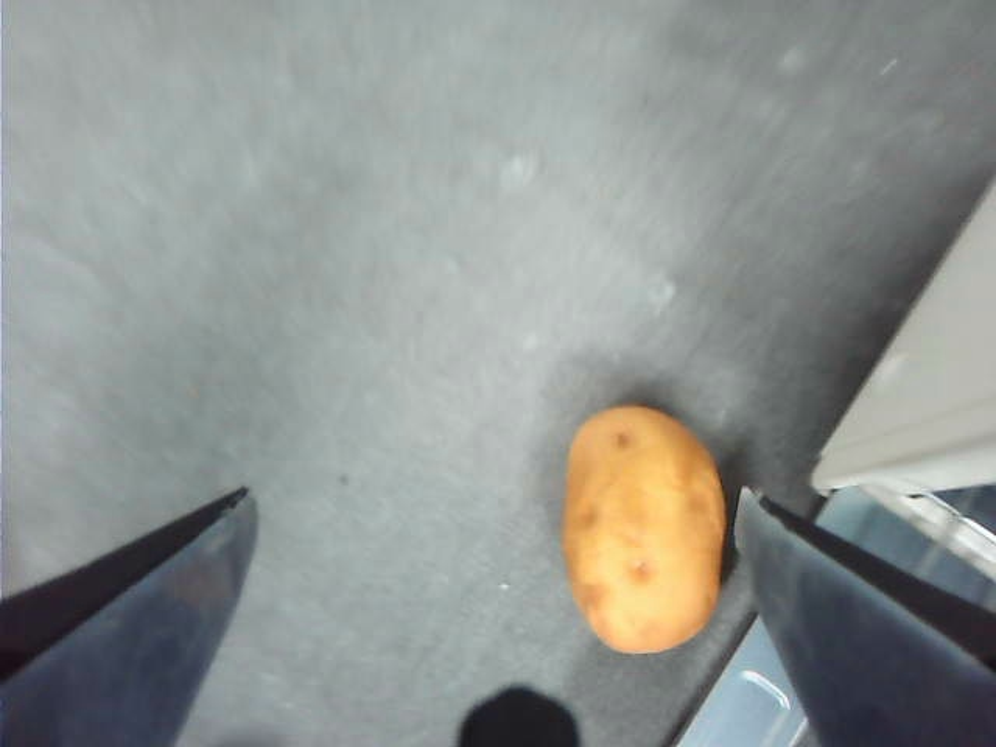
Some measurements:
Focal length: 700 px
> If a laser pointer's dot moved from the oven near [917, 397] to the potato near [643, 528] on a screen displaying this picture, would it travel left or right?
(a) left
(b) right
a
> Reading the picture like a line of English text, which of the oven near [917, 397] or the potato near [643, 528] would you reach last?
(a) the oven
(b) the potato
a
